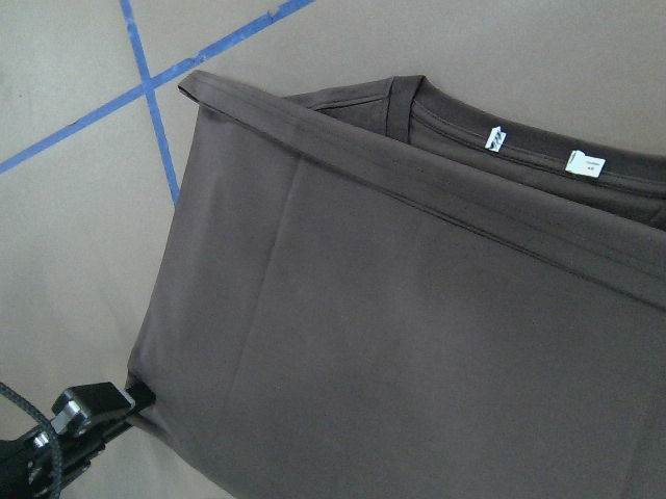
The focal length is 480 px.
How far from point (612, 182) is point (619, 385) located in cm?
12.0

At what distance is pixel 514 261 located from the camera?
11.95 inches

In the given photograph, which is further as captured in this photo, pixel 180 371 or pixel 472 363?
pixel 180 371

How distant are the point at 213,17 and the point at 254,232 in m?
0.176

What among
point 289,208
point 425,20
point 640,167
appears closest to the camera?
point 640,167

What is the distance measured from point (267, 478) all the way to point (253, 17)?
357 mm

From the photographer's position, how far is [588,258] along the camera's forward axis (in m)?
0.287

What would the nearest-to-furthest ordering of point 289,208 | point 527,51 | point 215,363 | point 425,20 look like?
point 527,51 < point 425,20 < point 289,208 < point 215,363

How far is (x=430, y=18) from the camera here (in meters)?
0.320

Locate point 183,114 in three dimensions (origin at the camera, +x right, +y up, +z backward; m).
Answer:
(-0.125, 0.110, -0.398)

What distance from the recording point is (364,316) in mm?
342

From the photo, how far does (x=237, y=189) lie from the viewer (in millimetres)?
379

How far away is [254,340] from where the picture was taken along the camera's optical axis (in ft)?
1.240

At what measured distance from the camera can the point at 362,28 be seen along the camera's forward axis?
0.337 metres

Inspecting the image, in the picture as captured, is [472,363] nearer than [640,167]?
No

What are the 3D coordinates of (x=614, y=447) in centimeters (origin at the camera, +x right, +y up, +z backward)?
(16.7, -11.9, -28.6)

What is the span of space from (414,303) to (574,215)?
11.3 centimetres

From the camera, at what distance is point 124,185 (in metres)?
0.425

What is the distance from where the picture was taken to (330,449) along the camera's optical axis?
354 mm

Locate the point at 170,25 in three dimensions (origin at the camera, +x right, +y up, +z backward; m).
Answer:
(-0.137, 0.186, -0.401)

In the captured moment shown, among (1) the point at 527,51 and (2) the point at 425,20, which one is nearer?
(1) the point at 527,51

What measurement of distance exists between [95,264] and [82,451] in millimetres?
167

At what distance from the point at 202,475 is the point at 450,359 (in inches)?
9.28
